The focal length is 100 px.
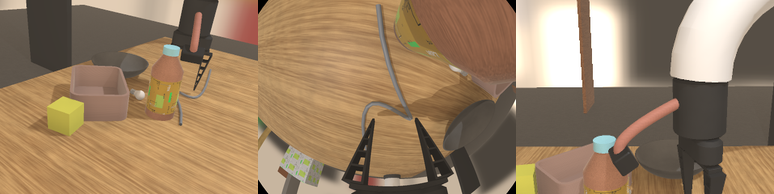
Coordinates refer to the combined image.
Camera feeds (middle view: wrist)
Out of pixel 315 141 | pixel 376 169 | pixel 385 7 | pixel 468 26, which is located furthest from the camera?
pixel 376 169

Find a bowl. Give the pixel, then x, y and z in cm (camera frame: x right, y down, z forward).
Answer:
[469,125], at (21.4, 7.3, 17.6)

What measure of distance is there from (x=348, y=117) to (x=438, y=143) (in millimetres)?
231

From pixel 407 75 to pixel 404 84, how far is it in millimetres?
14

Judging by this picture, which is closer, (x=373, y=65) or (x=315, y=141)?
(x=373, y=65)

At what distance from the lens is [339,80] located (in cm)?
12.3

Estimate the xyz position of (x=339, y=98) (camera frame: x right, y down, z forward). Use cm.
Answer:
(-7.6, 0.2, 13.8)

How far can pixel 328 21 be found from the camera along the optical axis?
0.08 metres

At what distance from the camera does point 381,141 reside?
0.642 ft

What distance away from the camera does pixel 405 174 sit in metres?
0.38

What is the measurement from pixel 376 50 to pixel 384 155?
25.8 cm

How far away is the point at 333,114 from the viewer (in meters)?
0.16

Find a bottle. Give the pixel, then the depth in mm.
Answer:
(460, 38), 14 mm

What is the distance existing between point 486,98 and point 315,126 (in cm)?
42.6

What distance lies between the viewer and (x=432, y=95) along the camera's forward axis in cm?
13.6

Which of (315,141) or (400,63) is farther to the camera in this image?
(315,141)

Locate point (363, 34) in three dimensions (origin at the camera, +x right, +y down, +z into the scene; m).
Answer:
(-0.027, -0.073, 0.094)

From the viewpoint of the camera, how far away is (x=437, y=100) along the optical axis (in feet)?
0.46

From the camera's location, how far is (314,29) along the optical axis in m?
0.08
